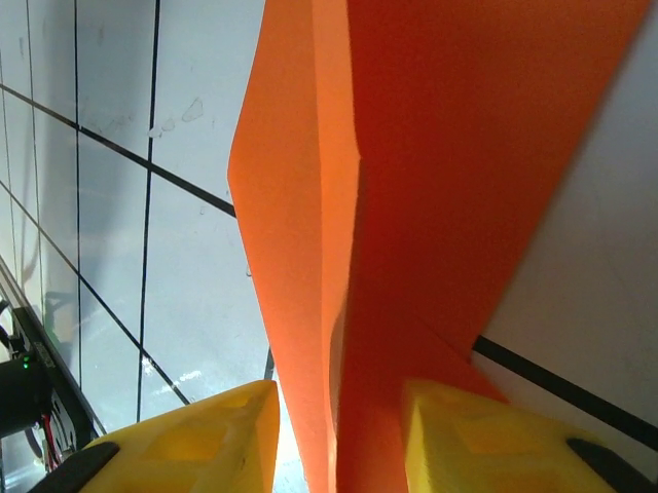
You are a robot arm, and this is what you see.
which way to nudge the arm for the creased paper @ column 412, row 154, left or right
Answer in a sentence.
The lateral correction needed for the creased paper @ column 412, row 154 is to the right.
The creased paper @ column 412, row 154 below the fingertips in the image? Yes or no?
No.
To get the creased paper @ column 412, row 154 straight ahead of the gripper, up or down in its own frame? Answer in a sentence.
In the end effector's frame, pointing straight at the creased paper @ column 412, row 154 requires the gripper to move up.
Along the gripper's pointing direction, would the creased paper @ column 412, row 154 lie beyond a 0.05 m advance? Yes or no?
no
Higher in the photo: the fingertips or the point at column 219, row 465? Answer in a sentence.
The fingertips are higher in the photo.
